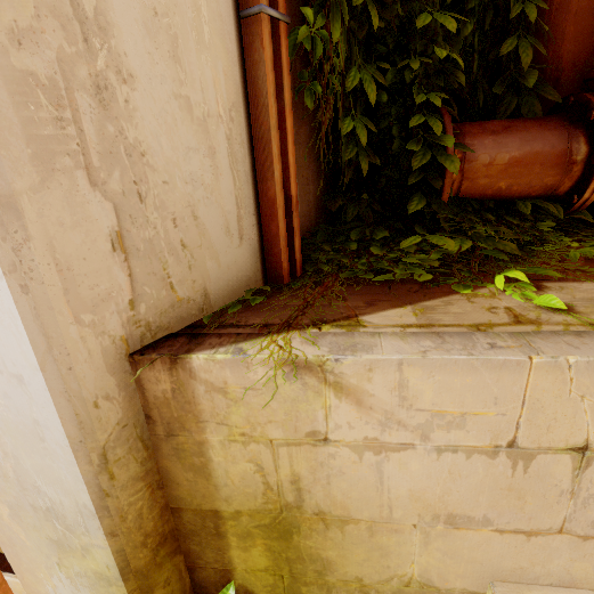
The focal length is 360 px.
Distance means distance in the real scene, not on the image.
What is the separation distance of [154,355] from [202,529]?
81cm

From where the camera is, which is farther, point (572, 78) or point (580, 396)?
point (572, 78)

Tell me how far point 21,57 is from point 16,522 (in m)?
1.55

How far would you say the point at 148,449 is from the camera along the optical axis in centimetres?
131

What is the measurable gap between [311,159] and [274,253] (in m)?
0.78

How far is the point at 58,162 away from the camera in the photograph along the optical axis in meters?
0.95

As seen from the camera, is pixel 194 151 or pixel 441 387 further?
pixel 194 151

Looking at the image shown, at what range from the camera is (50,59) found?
2.99 feet

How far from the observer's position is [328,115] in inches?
76.6

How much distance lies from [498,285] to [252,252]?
41.3 inches

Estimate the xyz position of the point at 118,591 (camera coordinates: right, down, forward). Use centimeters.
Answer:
(-70, 114, 137)

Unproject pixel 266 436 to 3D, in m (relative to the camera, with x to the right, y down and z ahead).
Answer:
(-0.11, 0.48, 1.24)

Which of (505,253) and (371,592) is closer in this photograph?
(371,592)

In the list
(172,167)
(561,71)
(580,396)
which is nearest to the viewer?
(580,396)

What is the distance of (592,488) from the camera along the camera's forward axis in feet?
3.76

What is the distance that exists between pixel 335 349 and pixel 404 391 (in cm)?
24

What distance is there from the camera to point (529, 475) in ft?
3.80

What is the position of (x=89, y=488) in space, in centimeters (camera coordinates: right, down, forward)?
(-68, 63, 117)

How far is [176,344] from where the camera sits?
1.23 meters

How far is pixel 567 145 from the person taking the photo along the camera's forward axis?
7.24 feet

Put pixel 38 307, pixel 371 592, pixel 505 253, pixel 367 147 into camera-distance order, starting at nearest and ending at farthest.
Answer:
pixel 38 307 < pixel 371 592 < pixel 505 253 < pixel 367 147

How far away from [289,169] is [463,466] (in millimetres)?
1362

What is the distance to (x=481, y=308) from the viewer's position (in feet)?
4.45
